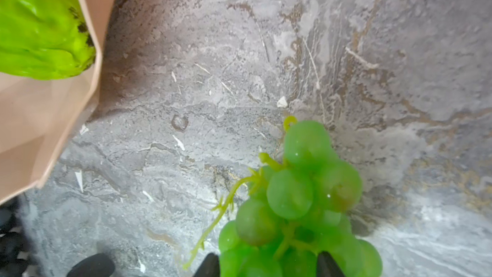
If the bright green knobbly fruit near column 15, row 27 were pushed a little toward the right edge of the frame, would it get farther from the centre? no
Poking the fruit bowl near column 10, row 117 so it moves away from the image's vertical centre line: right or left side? right
